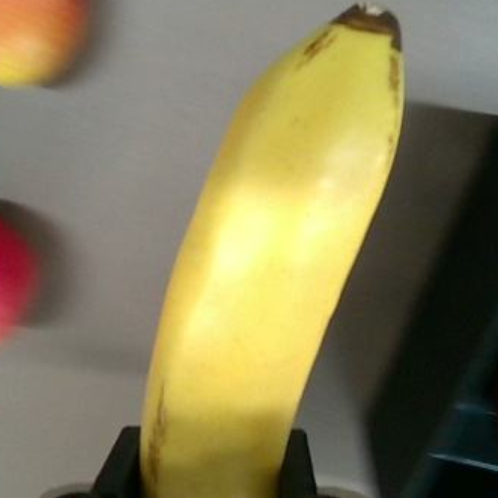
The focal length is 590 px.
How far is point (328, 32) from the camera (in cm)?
12.5
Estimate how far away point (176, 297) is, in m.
0.127
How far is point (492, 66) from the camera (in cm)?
30.9
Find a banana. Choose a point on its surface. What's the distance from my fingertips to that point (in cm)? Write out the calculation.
Where the fingertips would meet: at (212, 481), depth ~ 16.4 cm
Banana: at (295, 182), depth ~ 11.8 cm
Ahead = object depth - fingertip depth = 11.8 - 16.4 = -4.6 cm
Right of the fingertips ~ 2.0 cm
Down from the fingertips ~ -7.8 cm
Distance = sqrt(ahead**2 + right**2 + down**2) = sqrt((-4.6)**2 + 2.0**2 + (-7.8)**2) = 9.3 cm
